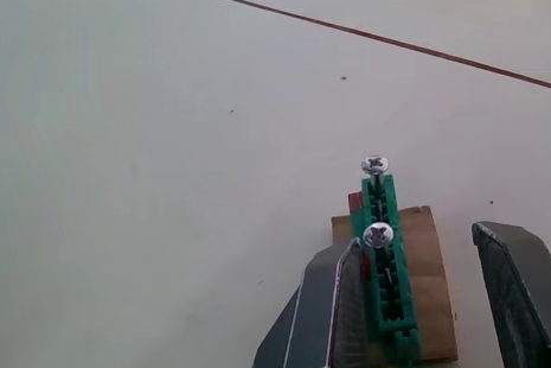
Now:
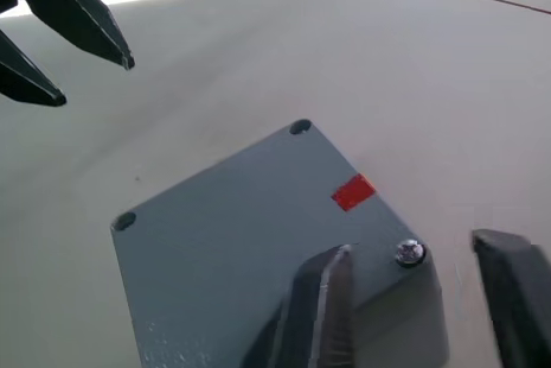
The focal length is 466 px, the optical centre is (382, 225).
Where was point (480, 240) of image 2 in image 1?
on the gripper
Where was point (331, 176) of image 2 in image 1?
moved
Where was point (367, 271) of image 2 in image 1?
moved
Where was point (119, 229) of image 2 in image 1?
moved
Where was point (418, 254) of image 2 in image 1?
moved
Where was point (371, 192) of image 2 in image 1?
moved
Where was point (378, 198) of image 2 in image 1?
moved
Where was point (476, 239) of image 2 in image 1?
on the gripper
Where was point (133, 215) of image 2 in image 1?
moved
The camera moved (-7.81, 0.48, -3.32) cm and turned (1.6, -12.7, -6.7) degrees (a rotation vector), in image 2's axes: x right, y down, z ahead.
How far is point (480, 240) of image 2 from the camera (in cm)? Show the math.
In image 1: it moves with the camera, so can't triangulate
Estimated depth ≈ 10.2 cm
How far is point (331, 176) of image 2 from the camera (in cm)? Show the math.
In image 1: it moved, so can't triangulate
Estimated depth ≈ 13.0 cm
